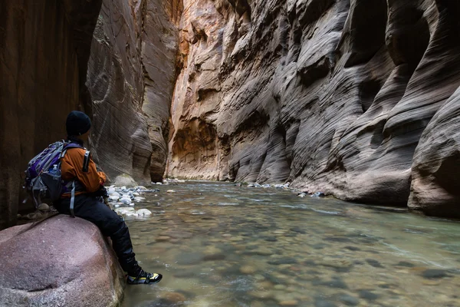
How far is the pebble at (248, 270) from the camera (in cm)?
278.9
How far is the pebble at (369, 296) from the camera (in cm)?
222.1
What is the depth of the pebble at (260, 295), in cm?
226.7
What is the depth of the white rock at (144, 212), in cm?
562.7
